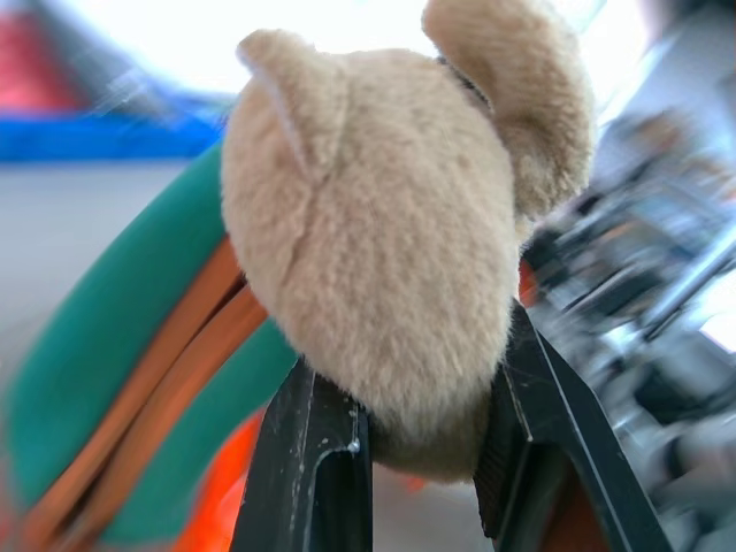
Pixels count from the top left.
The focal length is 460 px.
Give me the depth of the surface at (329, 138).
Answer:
about 0.060 m
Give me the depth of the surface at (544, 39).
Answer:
about 0.068 m
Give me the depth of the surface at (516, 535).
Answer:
about 0.064 m
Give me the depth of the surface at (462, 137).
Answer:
about 0.065 m
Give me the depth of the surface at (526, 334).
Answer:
about 0.069 m
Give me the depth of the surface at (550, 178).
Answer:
about 0.074 m
